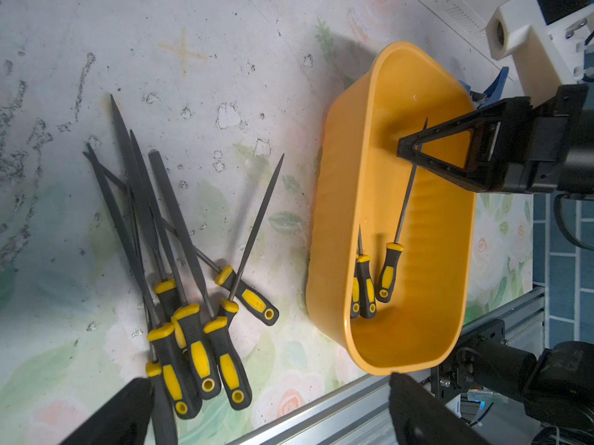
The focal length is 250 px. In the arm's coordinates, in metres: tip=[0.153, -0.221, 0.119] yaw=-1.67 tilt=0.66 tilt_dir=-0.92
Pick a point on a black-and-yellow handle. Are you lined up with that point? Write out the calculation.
Black-and-yellow handle: at (237, 385)
Where the gripper would land if lowered straight down: (206, 306)
Gap right in the image ≈ 0.016 m
Gap up in the image ≈ -0.050 m
Image right, in the arm's axes = (cos(yaw), sin(yaw)) = (cos(-1.67), sin(-1.67)) = (-0.099, -0.995)
Image up, in the arm's axes = (-sin(yaw), cos(yaw)) = (0.995, -0.099)
Move = gap right × image right + gap up × image up = 0.016 × (-0.099, -0.995) + (-0.050) × (0.995, -0.099) = (-0.051, -0.011) m
New position = tip + move = (0.153, -0.221) + (-0.051, -0.011) = (0.102, -0.232) m
Length of the move = √((-0.051)² + (-0.011)²) = 0.052 m
Lined up (within 0.02 m)? 0.052 ≥ 0.02, so no
